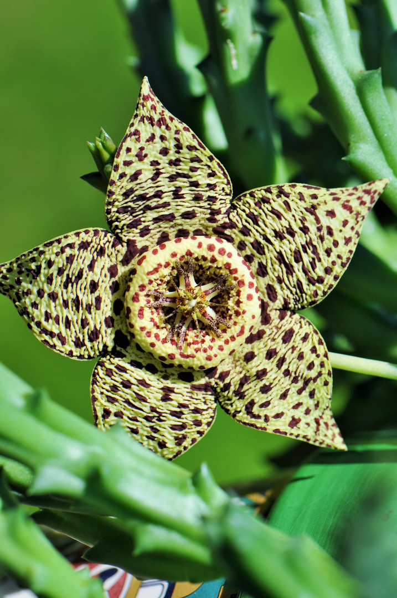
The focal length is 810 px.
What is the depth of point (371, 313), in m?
0.164
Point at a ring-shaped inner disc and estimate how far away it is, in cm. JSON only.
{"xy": [192, 302], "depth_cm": 14.1}
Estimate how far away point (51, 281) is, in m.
0.137
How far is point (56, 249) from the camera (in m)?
0.135
